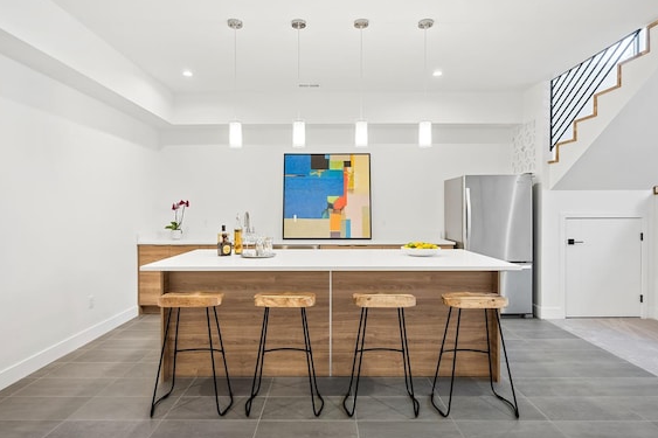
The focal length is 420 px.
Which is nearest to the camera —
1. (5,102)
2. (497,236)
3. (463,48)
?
(5,102)

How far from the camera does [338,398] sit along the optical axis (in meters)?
2.82

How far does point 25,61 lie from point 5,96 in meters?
0.33

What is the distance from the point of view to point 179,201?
580 cm

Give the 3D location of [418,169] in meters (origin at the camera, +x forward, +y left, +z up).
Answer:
(5.79, -1.25, 0.69)

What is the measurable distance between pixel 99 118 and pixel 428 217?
4.15m

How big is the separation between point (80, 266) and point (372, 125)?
3.76m

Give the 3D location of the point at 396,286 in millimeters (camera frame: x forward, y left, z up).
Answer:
(3182, -518, -517)

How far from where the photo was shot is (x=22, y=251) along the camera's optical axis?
3.22m

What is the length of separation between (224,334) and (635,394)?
2941 millimetres

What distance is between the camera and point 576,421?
8.29 ft

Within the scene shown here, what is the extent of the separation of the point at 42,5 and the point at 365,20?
2.37 metres

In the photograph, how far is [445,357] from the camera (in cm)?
320

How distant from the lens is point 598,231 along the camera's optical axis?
4.98 metres

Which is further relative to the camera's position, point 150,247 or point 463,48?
point 150,247

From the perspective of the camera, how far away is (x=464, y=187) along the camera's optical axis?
5002 mm

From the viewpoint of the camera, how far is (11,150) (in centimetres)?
310

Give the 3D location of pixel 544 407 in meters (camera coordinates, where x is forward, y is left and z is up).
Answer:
(2.71, -1.39, -1.22)

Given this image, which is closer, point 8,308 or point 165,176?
point 8,308

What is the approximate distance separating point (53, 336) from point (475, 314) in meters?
3.50

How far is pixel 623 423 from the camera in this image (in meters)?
2.50

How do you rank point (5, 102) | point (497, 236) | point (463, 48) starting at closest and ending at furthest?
point (5, 102)
point (463, 48)
point (497, 236)

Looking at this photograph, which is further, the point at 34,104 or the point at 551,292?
the point at 551,292
